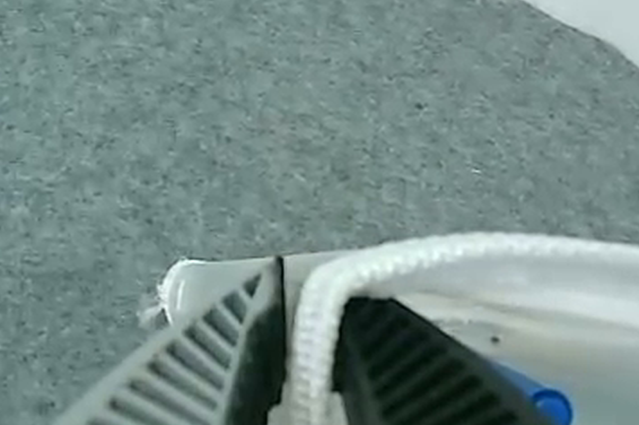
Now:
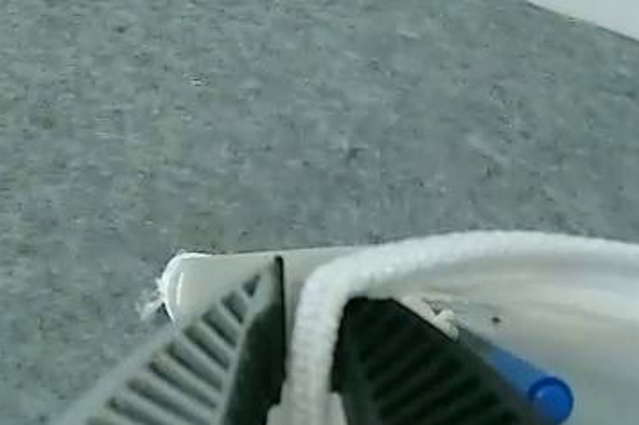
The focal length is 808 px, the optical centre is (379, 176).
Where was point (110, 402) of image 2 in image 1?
on the gripper
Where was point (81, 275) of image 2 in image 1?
hidden
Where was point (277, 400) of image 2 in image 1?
on the gripper
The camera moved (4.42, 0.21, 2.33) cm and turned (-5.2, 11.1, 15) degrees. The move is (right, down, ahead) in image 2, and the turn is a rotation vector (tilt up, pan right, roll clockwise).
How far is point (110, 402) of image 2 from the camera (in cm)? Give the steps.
Same point in image 1: it moves with the camera, so can't triangulate
Estimated depth ≈ 9.8 cm
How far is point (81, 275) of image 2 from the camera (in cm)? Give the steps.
Same point in image 1: hidden, so can't triangulate
Estimated depth ≈ 28.5 cm
